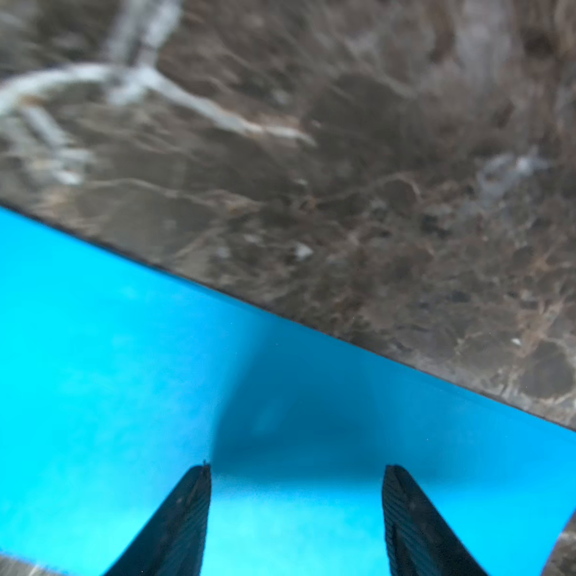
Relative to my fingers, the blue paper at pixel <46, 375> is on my left.
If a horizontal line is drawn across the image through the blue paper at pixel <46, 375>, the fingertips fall below it.
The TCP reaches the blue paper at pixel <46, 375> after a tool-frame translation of 7.6 cm left, 2.3 cm up and 1.5 cm forward.
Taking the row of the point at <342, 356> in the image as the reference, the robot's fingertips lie below it.
